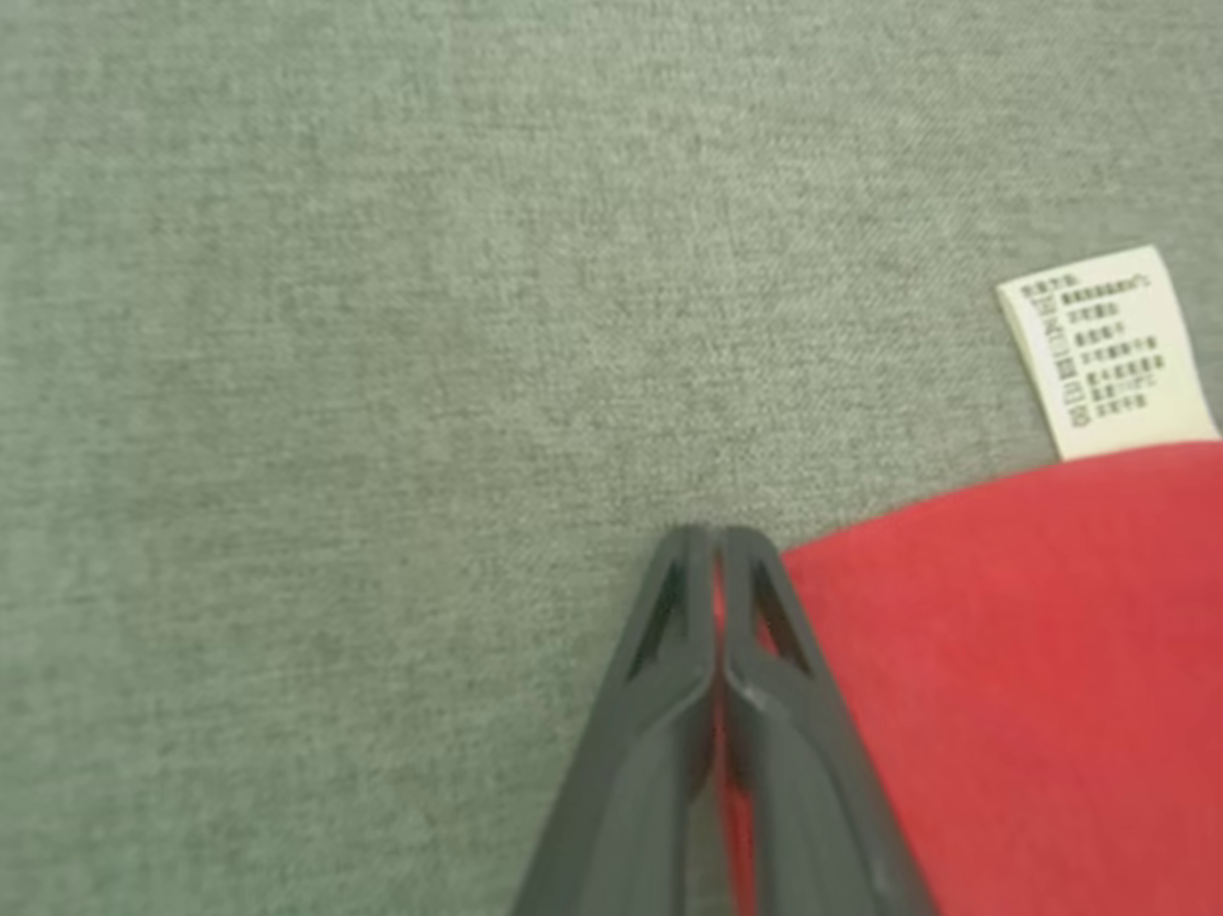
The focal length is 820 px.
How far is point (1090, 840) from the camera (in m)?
0.102
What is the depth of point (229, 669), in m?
0.083
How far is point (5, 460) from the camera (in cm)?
8.2
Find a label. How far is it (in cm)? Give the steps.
Pixel: (1109, 348)
Opposite edges: (1076, 263), (1135, 446)
Size in the image = sqrt((1135 - 1076)^2 + (446 - 263)^2) = 192 px
True size ≈ 2.9 cm
Distance = focal length * true size / size in the image = 820 * 2.9 / 192 = 12.4 cm
